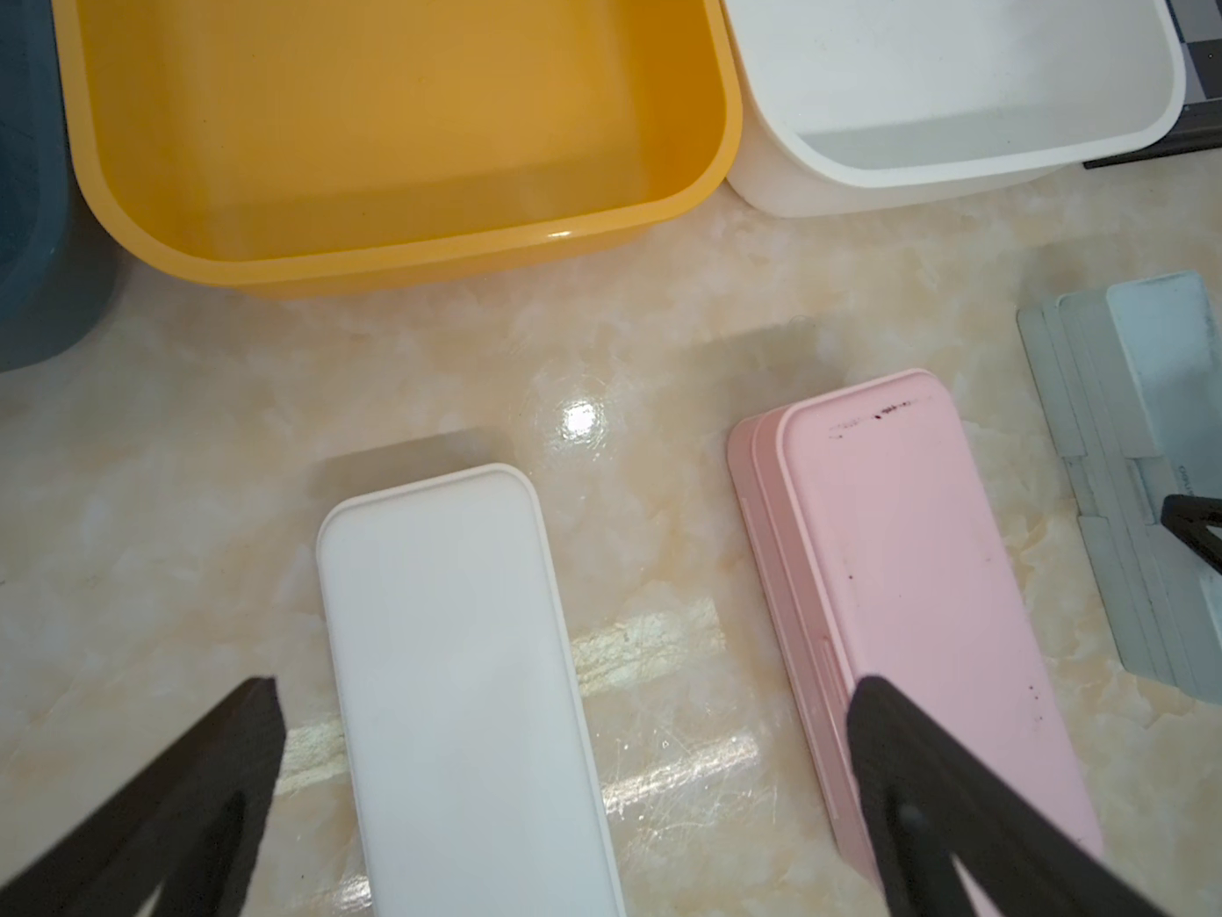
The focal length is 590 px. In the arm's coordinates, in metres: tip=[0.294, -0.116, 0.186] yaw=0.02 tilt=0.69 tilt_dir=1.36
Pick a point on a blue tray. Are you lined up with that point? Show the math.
Blue tray: at (40, 270)
Going straight down, the gripper lands at: (501, 592)
Gap right in the image: about -0.151 m
Gap up in the image: about 0.101 m
Image right, in the arm's axes = (cos(yaw), sin(yaw)) = (cos(0.02), sin(0.02)) = (1.000, 0.020)
Image up, in the arm's axes = (-sin(yaw), cos(yaw)) = (-0.020, 1.000)
Move = gap right * image right + gap up * image up = -0.151 * (1.000, 0.020) + 0.101 * (-0.020, 1.000) = (-0.153, 0.098) m
Target = tip + move = (0.294, -0.116) + (-0.153, 0.098) = (0.141, -0.018) m
Length of the move = sqrt((-0.153)^2 + 0.098^2) = 0.182 m
Lined up (within 0.02 m)? 0.182 >= 0.02, so no
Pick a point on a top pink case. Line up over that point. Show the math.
Top pink case: at (877, 544)
Going straight down, the gripper lands at: (501, 592)
Gap right in the image: about 0.147 m
Gap up in the image: about 0.018 m
Image right, in the arm's axes = (cos(yaw), sin(yaw)) = (cos(0.02), sin(0.02)) = (1.000, 0.020)
Image up, in the arm's axes = (-sin(yaw), cos(yaw)) = (-0.020, 1.000)
Move = gap right * image right + gap up * image up = 0.147 * (1.000, 0.020) + 0.018 * (-0.020, 1.000) = (0.147, 0.021) m
Target = tip + move = (0.294, -0.116) + (0.147, 0.021) = (0.441, -0.095) m
Length of the move = sqrt(0.147^2 + 0.021^2) = 0.148 m
Lined up before moving (within 0.02 m)? 0.148 >= 0.02, so no
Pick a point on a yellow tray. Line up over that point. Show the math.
Yellow tray: at (397, 75)
Going straight down, the gripper lands at: (501, 592)
Gap right in the image: about -0.054 m
Gap up in the image: about 0.228 m
Image right, in the arm's axes = (cos(yaw), sin(yaw)) = (cos(0.02), sin(0.02)) = (1.000, 0.020)
Image up, in the arm's axes = (-sin(yaw), cos(yaw)) = (-0.020, 1.000)
Move = gap right * image right + gap up * image up = -0.054 * (1.000, 0.020) + 0.228 * (-0.020, 1.000) = (-0.059, 0.227) m
Target = tip + move = (0.294, -0.116) + (-0.059, 0.227) = (0.235, 0.111) m
Length of the move = sqrt((-0.059)^2 + 0.227^2) = 0.235 m
Lined up before moving (within 0.02 m)? 0.235 >= 0.02, so no
